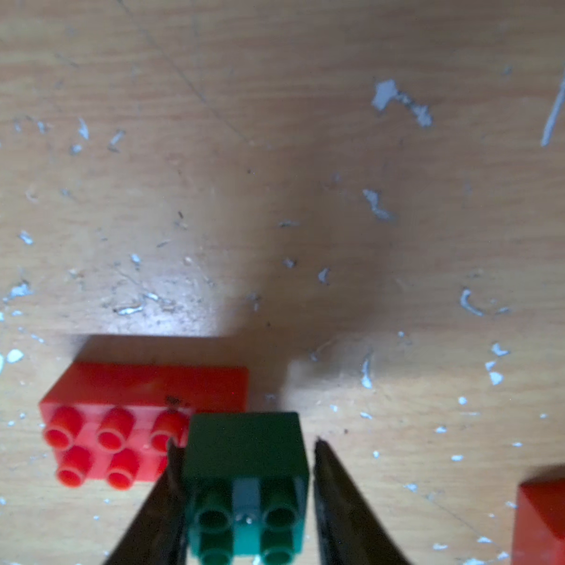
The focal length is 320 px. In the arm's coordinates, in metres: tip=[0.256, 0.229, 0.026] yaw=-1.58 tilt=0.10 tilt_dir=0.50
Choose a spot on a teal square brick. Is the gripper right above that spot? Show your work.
Teal square brick: at (246, 462)
Where the gripper would land: (246, 460)
Gap right in the picture ≈ 0.001 m
Gap up in the picture ≈ 0.017 m
Picture right, in the arm's axes = (cos(yaw), sin(yaw)) = (cos(-1.58), sin(-1.58)) = (-0.009, -1.000)
Picture up, in the arm's axes = (-sin(yaw), cos(yaw)) = (1.000, -0.009)
Move = gap right × picture right + gap up × picture up = 0.001 × (-0.009, -1.000) + 0.017 × (1.000, -0.009) = (0.017, -0.001) m
Goal = tip + move = (0.256, 0.229) + (0.017, -0.001) = (0.273, 0.228) m
Distance to move = √(0.017² + (-0.001)²) = 0.017 m
Lined up (within 0.02 m)? 0.017 < 0.02, so yes
